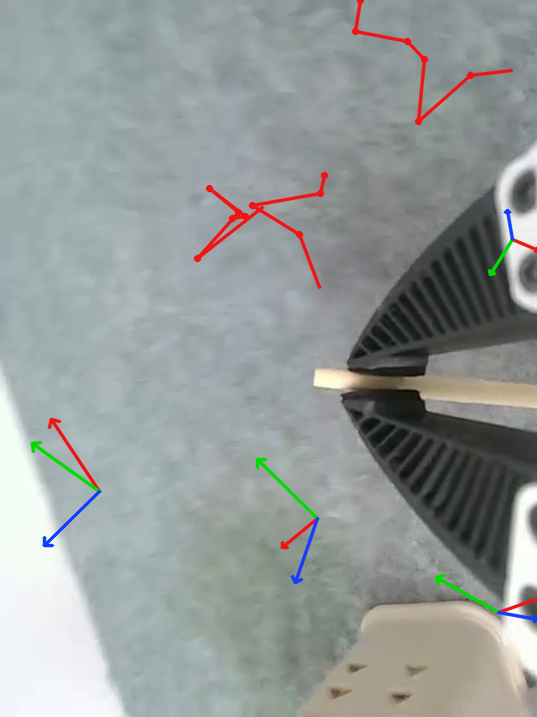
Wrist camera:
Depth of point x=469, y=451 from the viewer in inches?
around 3.5 in
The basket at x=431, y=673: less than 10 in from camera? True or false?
true
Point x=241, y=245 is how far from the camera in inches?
around 10.3 in
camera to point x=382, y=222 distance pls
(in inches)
around 8.8 in
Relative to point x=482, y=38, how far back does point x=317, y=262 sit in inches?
around 1.8 in
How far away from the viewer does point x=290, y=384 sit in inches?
around 10.1 in
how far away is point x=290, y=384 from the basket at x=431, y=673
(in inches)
around 5.3 in
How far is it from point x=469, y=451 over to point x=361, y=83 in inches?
around 7.5 in
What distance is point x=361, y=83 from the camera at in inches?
around 8.7 in
